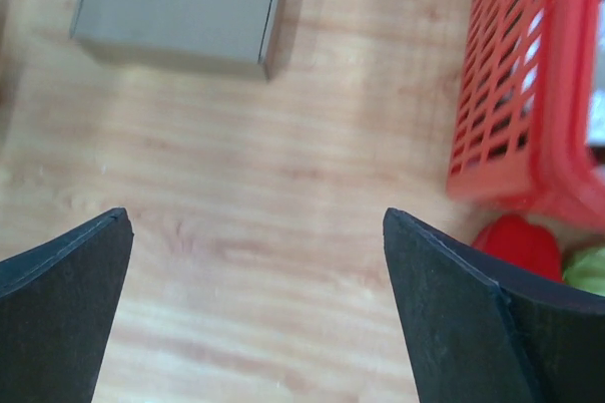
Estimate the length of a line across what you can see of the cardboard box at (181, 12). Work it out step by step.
Real size ≈ 18.2 cm
Edge pixels: (78, 1), (279, 23)
Apparent size = √((279 − 78)² + (23 − 1)²) = 202 px
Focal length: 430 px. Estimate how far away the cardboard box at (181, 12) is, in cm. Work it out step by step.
Depth = focal length × real size ÷ apparent size = 430 × 18.2 ÷ 202 = 38.7 cm
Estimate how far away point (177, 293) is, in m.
0.387
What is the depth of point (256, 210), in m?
0.393
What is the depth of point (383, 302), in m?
0.369
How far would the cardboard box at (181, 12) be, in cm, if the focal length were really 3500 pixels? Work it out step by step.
Depth = focal length × real size ÷ apparent size = 3500 × 18.2 ÷ 202 = 315.3 cm
